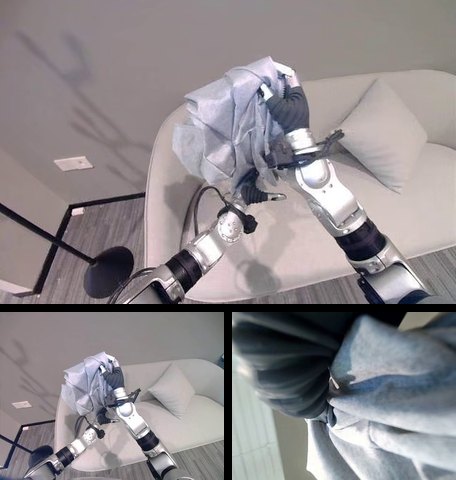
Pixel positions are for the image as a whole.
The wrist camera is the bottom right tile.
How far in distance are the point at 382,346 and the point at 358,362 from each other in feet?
0.050

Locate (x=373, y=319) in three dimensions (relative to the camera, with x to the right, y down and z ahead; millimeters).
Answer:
(16, -38, 51)

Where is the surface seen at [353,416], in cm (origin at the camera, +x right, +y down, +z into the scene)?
(1.0, 1.1, 7.7)

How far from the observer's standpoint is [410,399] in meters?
0.065

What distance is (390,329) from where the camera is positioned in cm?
5.4

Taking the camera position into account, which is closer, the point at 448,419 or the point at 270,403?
the point at 448,419

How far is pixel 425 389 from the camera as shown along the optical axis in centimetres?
6.1

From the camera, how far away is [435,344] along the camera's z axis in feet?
0.176

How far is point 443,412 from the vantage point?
2.15 inches

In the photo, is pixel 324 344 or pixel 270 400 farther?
pixel 270 400

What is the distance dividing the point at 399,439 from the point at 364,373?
0.159ft

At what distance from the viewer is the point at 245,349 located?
0.042 metres

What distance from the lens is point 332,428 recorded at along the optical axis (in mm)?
91

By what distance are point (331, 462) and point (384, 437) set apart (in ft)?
0.153

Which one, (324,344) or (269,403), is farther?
(269,403)

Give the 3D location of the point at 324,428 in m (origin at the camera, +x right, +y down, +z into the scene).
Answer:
(-0.013, 0.026, 0.104)

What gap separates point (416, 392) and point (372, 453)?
0.160ft

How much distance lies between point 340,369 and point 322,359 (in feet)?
0.047

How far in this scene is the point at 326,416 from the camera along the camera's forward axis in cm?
9.6

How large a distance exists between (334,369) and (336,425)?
0.042 metres

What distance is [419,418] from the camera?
0.201 ft
